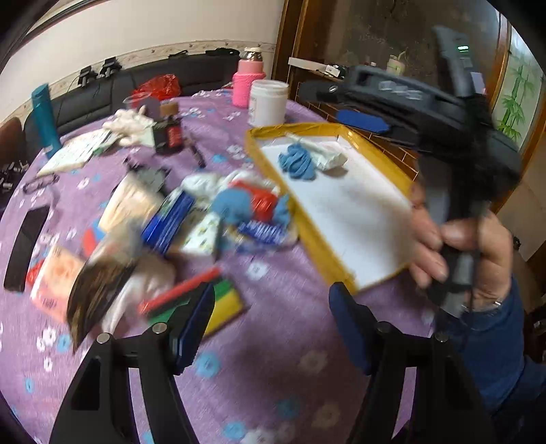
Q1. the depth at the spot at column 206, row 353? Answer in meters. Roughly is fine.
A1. 0.15m.

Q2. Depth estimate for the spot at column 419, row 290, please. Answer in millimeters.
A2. Somewhere near 224mm.

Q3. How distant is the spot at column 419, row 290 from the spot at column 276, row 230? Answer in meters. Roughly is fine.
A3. My estimate is 0.21m.

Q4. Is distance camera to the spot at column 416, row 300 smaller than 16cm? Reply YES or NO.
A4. NO

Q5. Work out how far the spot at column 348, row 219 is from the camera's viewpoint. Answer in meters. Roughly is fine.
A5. 0.28m or so.

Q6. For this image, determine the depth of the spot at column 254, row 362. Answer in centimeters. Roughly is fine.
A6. Its depth is about 16cm.

